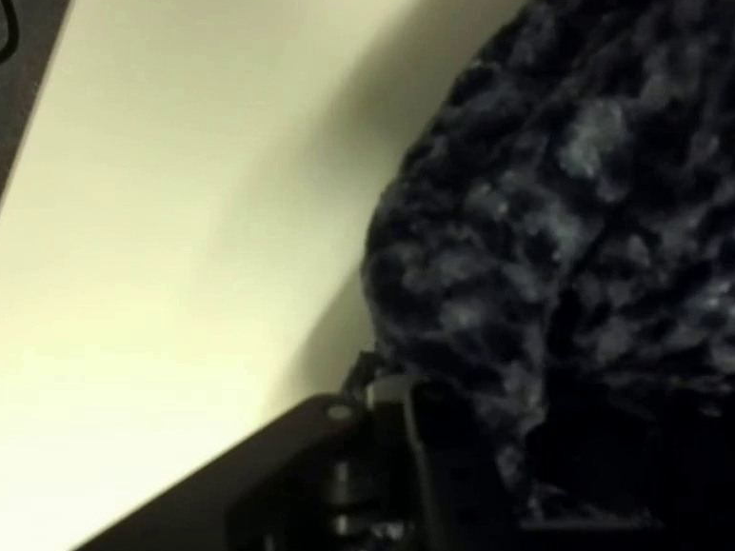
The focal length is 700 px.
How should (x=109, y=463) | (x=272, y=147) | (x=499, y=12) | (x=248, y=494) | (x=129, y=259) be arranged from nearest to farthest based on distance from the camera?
(x=248, y=494), (x=499, y=12), (x=272, y=147), (x=129, y=259), (x=109, y=463)

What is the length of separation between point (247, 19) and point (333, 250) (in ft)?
0.229

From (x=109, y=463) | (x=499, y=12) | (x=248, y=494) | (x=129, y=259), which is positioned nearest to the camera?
(x=248, y=494)

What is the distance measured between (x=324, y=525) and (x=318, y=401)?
2.3cm

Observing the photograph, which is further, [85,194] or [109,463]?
[109,463]

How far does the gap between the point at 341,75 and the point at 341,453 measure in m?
0.103

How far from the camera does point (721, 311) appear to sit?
110 millimetres

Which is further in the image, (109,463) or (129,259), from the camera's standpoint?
(109,463)

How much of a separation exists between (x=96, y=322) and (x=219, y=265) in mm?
51

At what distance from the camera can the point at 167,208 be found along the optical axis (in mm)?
201

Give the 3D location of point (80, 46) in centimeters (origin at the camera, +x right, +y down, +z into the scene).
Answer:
(-7.4, -5.9, 17.4)

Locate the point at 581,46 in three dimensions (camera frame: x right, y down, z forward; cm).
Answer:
(3.8, -4.1, 12.7)

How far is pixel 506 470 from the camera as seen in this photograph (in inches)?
4.38

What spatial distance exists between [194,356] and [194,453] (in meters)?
0.050

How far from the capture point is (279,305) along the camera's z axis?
0.721 ft

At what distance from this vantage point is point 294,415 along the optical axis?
117mm

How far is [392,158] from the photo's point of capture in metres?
0.190

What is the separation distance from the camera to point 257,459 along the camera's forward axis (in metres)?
0.104

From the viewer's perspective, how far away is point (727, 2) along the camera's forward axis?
0.111m

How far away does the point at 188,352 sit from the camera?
0.764ft

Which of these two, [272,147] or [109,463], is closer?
[272,147]

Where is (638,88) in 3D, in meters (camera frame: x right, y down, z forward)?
(0.042, -0.029, 0.114)

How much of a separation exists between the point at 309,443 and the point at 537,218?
2.04 inches
